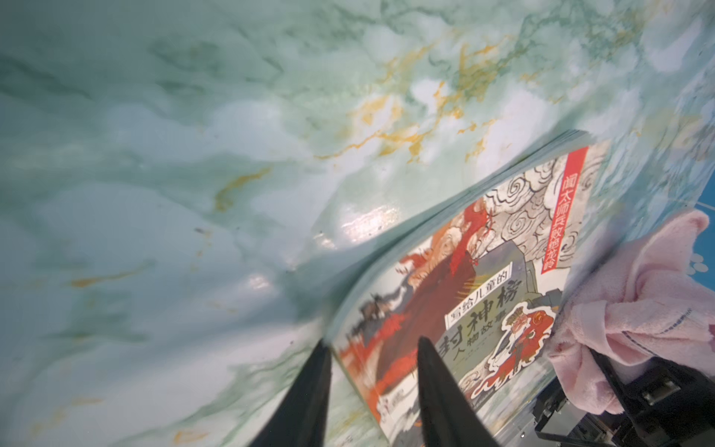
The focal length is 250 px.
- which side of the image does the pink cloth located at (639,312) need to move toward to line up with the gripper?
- Left
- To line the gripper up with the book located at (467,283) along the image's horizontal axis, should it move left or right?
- Right
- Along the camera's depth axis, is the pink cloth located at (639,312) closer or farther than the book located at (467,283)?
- Farther
